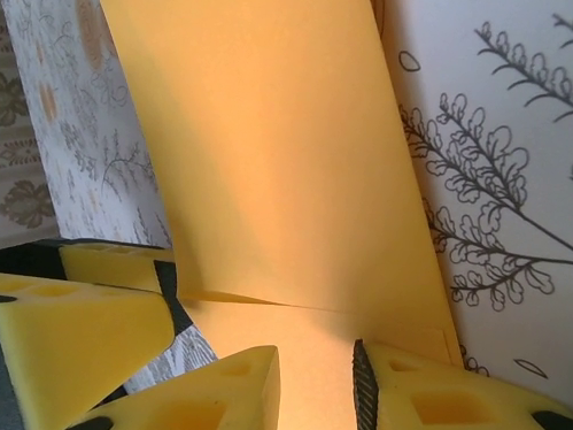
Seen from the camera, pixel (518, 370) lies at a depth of 0.069 m.
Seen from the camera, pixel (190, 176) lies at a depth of 0.125 m.
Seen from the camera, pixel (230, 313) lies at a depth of 0.128 m.
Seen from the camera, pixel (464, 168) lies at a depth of 0.067 m.
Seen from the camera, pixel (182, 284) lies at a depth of 0.147 m.
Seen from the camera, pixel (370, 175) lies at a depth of 0.081 m.
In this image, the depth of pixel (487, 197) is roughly 0.065 m.
